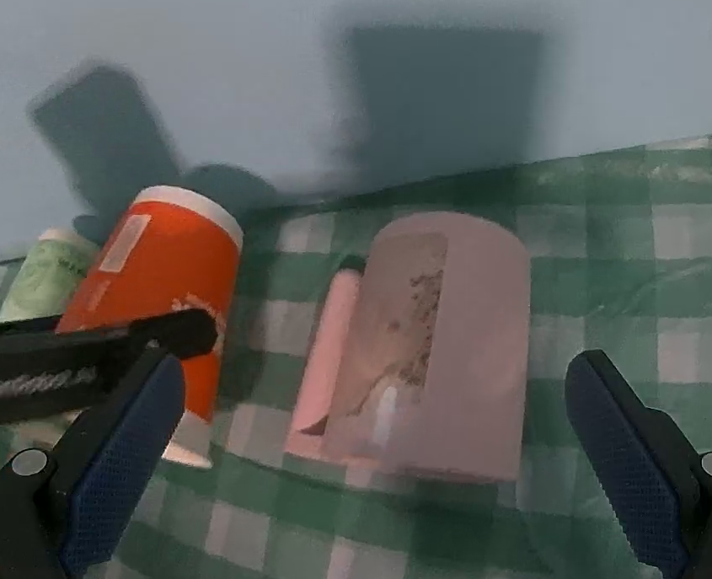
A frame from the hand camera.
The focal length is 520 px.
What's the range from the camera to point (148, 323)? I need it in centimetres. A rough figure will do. 18 cm
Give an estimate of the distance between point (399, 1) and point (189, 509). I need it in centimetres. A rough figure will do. 27 cm
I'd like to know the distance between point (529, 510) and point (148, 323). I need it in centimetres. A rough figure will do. 17 cm
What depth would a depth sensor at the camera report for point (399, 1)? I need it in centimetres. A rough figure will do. 17 cm
